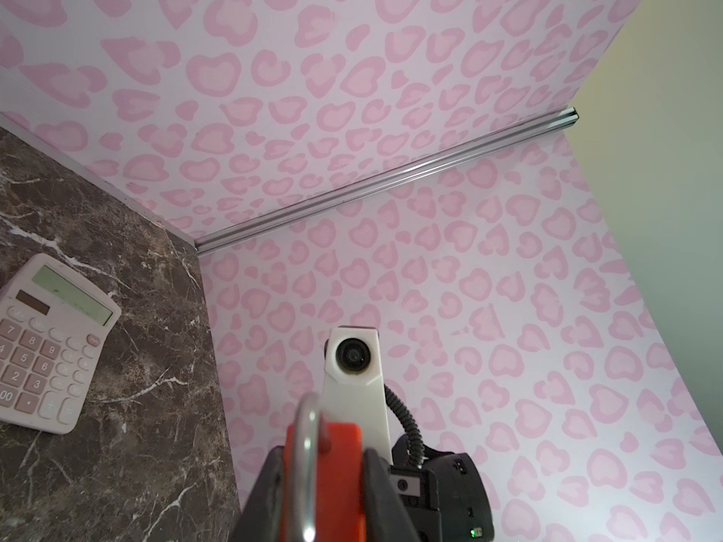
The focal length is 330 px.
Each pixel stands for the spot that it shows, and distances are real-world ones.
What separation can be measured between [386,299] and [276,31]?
0.540 meters

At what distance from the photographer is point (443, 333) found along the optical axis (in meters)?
0.780

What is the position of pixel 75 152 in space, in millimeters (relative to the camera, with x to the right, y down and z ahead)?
(-431, -167, 450)

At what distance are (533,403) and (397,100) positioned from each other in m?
0.641

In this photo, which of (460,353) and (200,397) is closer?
(200,397)

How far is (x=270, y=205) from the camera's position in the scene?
78.3cm

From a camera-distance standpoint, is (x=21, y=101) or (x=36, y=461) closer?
(x=36, y=461)

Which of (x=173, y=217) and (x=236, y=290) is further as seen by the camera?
(x=236, y=290)

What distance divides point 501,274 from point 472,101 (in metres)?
0.354

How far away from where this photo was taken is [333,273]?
81.2 cm

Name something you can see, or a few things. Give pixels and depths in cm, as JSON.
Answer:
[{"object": "pink calculator", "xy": [34, 347], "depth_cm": 28.6}]

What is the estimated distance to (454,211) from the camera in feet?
2.733

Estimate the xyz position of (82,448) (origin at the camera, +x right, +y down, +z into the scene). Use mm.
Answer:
(-314, 187, 331)

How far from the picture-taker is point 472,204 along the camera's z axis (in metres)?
0.836

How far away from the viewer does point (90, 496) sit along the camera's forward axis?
32.4 cm

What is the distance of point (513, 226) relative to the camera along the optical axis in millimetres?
823

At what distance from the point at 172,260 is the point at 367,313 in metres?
0.442

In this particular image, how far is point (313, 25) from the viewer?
1.423 ft
